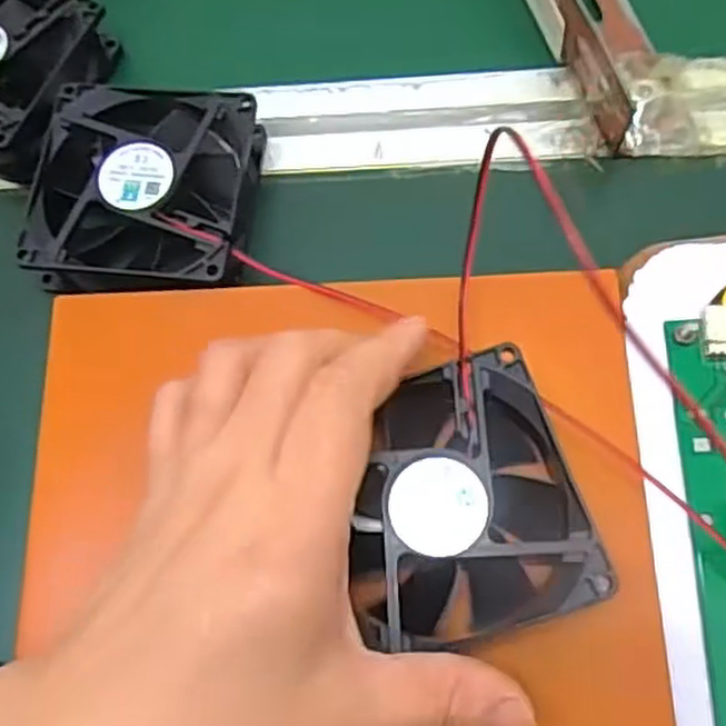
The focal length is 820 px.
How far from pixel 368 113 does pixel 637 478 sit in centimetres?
18.2

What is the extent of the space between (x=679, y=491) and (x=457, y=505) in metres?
0.078

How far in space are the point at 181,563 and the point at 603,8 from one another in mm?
282

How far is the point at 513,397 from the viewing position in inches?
9.89

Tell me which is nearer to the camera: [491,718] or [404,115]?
[491,718]

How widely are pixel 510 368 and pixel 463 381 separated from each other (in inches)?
0.61

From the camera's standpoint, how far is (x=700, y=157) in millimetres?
321

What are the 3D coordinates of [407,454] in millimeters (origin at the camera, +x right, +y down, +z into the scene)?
(13, 27, 245)

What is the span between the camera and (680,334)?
0.276 m

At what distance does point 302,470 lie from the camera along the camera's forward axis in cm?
21.3

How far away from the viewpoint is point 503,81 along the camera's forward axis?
1.111 ft

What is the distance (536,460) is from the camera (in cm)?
26.5

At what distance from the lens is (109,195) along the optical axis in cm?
30.4

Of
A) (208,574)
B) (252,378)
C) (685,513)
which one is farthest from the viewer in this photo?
(685,513)

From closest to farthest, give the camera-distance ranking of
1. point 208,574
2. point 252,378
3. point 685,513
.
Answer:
point 208,574
point 252,378
point 685,513

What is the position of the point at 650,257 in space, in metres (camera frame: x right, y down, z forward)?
(0.102, -0.037, 0.292)

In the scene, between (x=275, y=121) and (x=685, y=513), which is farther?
(x=275, y=121)

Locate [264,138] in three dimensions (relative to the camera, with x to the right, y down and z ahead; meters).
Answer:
(-0.040, -0.092, 0.334)

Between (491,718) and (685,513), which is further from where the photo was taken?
(685,513)

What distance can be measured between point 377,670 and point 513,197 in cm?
19.5

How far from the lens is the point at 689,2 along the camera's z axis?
0.536 meters

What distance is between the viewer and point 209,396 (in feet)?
0.768

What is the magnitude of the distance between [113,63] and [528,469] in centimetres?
25.0
